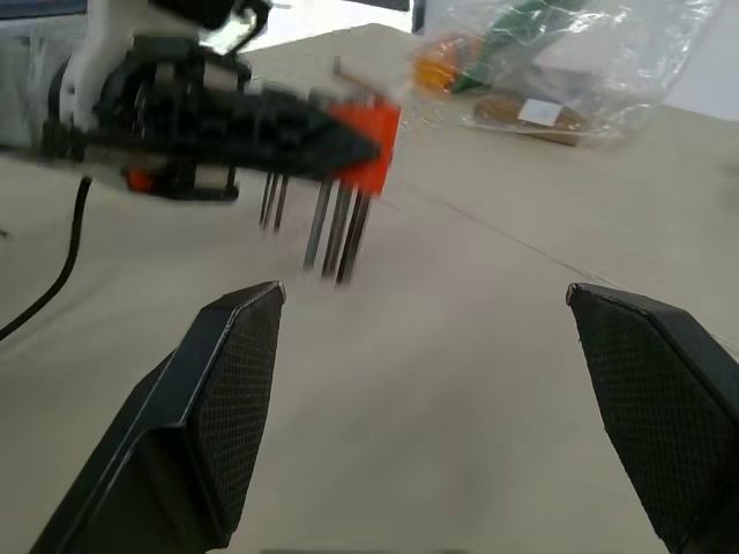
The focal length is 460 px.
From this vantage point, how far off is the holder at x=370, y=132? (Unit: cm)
16.7
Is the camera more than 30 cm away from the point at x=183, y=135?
Nope.
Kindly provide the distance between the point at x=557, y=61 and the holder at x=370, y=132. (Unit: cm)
42.9
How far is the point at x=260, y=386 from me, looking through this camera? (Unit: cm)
8.4
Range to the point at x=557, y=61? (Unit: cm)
49.4
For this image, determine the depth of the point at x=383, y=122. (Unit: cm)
17.1
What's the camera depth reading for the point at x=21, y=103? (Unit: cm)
18.2
